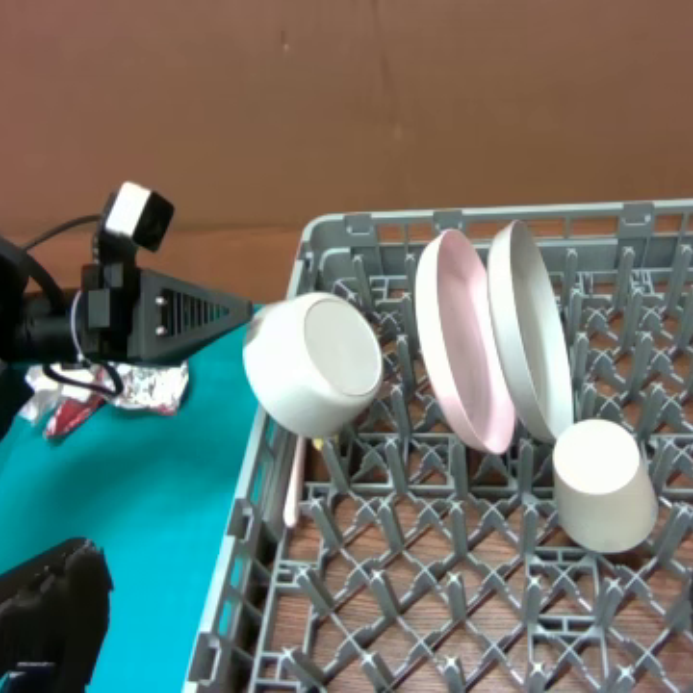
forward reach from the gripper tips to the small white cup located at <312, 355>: 33cm
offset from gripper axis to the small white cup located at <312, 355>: left 6cm, down 12cm
